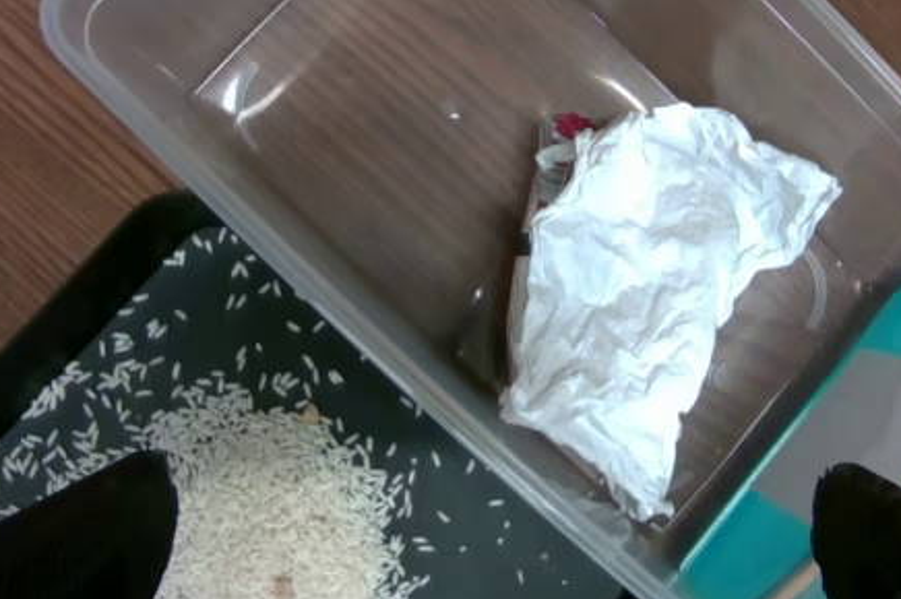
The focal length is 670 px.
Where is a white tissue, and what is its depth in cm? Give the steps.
Location: (687, 209)
Edge pixels: (531, 237), (716, 333)
Apparent span = sqrt((716 - 531)**2 + (333 - 237)**2) = 208 px
Real span ~ 7.9 cm
Distance from the camera = focal length * real span / apparent span = 670 * 7.9 / 208 = 25.4 cm
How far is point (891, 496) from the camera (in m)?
0.080
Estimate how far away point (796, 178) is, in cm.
28.7
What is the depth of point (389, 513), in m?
0.289
